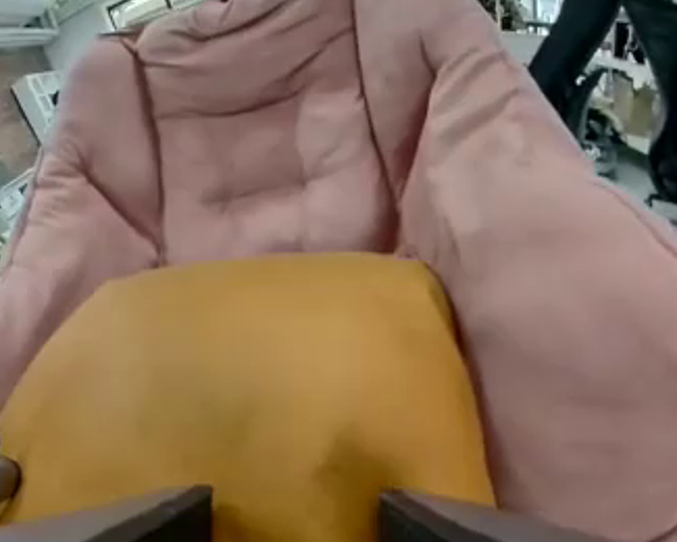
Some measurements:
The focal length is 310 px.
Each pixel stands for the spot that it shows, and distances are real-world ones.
Can you estimate how far the spot at pixel <46, 105> is from the spot at pixel <267, 142>?
Answer:
190.8 inches.
Can you estimate how far the spot at pixel <190, 124> is from the spot at pixel <128, 96>?
Answer:
4.8 inches.
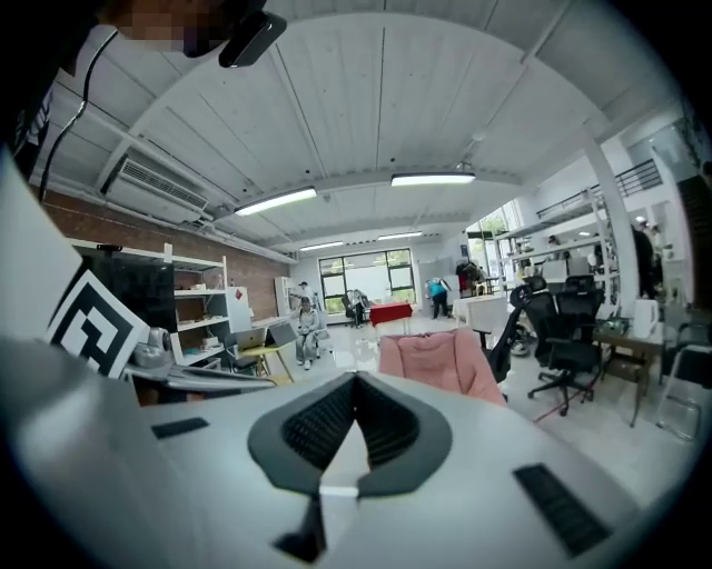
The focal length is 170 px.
Can you estimate how far the spot at pixel <253, 308> is from the spot at pixel <359, 330>?
Answer:
115.1 inches.
Can you estimate how far the spot at pixel <419, 275> is from the spot at pixel <335, 220>?
Answer:
117.7 inches.
